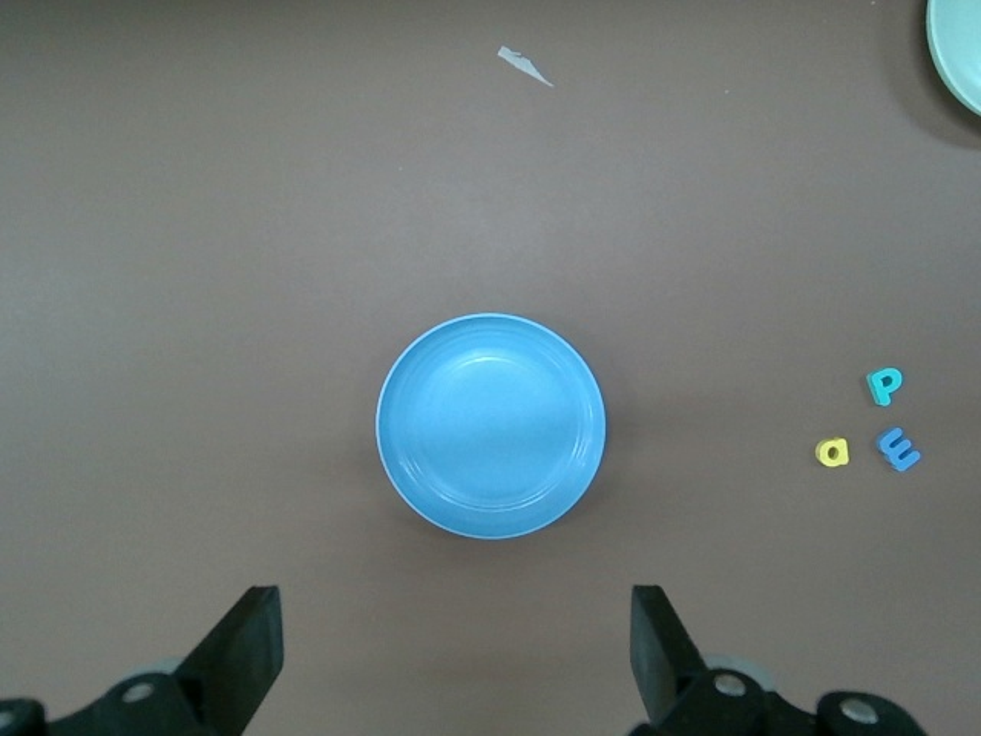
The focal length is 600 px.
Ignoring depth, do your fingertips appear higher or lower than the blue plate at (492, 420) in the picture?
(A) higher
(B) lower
B
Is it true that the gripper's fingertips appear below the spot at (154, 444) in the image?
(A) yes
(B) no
A
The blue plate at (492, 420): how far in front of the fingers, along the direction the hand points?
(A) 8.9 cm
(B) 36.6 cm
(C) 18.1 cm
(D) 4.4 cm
B
